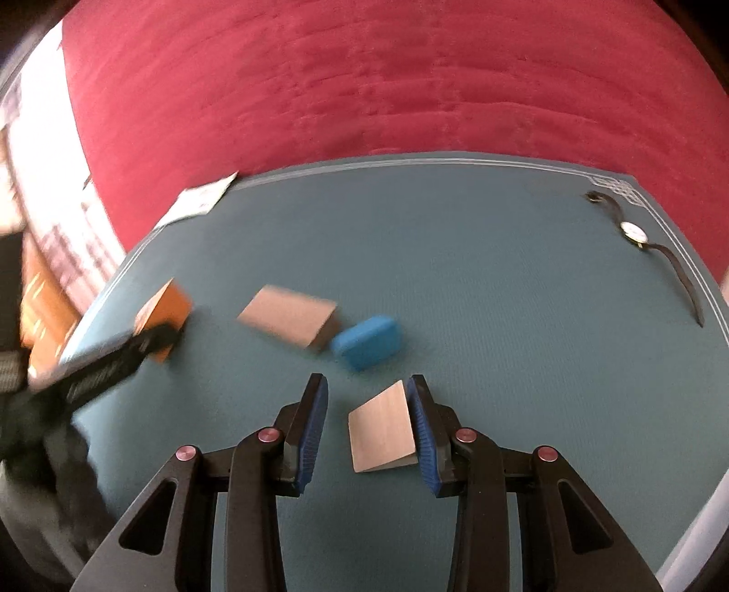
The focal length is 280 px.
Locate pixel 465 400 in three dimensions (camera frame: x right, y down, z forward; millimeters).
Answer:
(47, 40, 121)

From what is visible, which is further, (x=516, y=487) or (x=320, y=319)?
(x=320, y=319)

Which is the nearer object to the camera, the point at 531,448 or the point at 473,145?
the point at 531,448

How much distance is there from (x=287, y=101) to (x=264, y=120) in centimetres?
4.6

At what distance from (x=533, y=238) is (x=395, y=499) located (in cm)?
19.6

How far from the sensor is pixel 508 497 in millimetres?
89

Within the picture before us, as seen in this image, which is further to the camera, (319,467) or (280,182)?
(280,182)

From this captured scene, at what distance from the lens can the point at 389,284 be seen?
0.179 m

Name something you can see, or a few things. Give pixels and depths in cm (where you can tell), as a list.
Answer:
- brown block (290, 317): 15.5 cm
- pale wooden wedge (383, 428): 10.1 cm
- wristwatch (636, 232)

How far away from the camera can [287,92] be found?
0.932 feet

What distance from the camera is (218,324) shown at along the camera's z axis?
0.185 m

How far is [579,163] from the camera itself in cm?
25.9

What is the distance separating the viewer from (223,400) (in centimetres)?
14.4

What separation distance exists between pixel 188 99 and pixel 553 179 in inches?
20.81

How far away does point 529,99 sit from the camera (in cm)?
22.7

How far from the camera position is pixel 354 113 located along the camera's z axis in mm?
298

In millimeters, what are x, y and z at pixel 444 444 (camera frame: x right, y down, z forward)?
(22, 36, 71)

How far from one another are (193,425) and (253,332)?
71 mm
